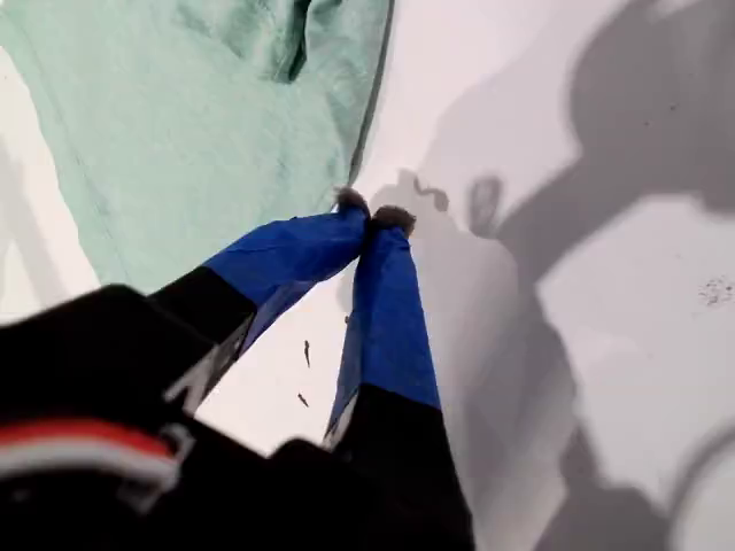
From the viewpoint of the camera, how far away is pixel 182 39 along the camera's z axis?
23.6 centimetres

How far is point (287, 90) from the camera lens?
0.667ft

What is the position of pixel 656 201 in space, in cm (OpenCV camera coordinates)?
(7.2, -1.8, 14.0)

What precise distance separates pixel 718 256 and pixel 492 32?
0.083 metres

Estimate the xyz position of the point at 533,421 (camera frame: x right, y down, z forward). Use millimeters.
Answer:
(51, 44, 171)

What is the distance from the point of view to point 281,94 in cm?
20.6

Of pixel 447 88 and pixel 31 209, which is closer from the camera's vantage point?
pixel 447 88

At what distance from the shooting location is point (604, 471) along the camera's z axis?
0.161 metres

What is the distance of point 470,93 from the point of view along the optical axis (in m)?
0.164

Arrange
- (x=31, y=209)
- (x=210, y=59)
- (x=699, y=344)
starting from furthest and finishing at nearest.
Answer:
(x=31, y=209) → (x=210, y=59) → (x=699, y=344)

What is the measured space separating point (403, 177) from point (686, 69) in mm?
81

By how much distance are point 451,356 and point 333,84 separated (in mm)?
98

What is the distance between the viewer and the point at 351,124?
0.609ft

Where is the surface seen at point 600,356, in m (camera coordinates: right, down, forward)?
(0.065, 0.022, 0.156)

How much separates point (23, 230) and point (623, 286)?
393 mm

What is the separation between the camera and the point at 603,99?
0.468 ft

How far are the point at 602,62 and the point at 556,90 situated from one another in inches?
0.49

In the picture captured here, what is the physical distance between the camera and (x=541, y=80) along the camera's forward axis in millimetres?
151

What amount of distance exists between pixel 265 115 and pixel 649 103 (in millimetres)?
132

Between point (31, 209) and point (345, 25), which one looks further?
point (31, 209)

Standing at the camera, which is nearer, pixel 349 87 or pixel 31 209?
pixel 349 87

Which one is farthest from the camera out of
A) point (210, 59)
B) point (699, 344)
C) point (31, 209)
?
point (31, 209)

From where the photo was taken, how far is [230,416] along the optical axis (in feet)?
0.848
